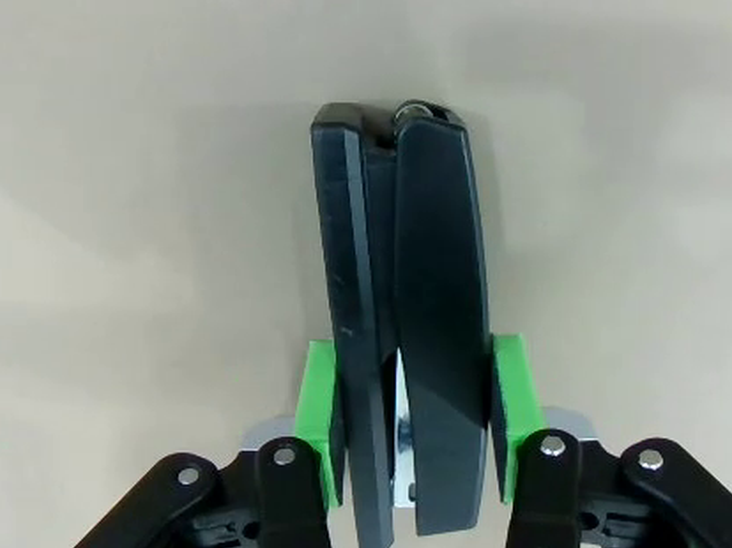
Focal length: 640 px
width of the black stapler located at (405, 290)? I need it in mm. 32 mm, roughly.
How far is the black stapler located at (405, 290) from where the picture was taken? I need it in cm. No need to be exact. The depth is 13 cm.
